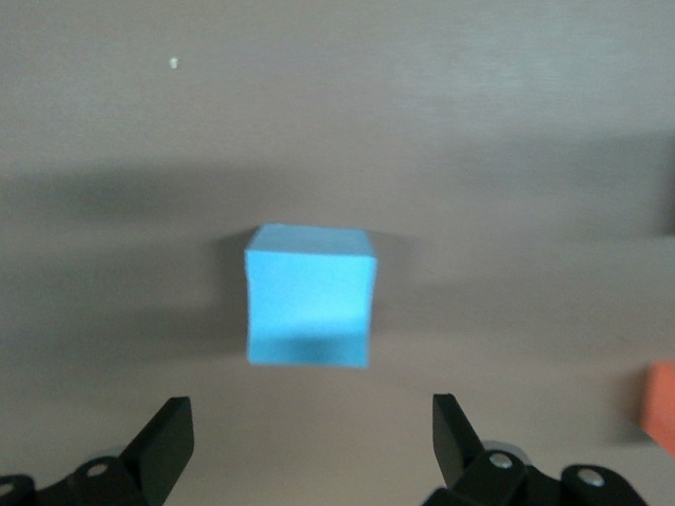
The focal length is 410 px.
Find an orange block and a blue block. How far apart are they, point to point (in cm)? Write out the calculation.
Orange block: at (657, 422), depth ≈ 27.9 cm
Blue block: at (310, 274), depth ≈ 18.5 cm
Gap in the image plane ≈ 25.5 cm
Depth gap = 27.9 - 18.5 = 9.4 cm
Total distance = sqrt(gap in the image plane^2 + depth gap^2) = sqrt(25.5^2 + 9.4^2) = 27.2 cm
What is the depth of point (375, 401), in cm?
28.3
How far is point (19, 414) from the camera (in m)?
0.274
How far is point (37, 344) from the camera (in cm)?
25.9
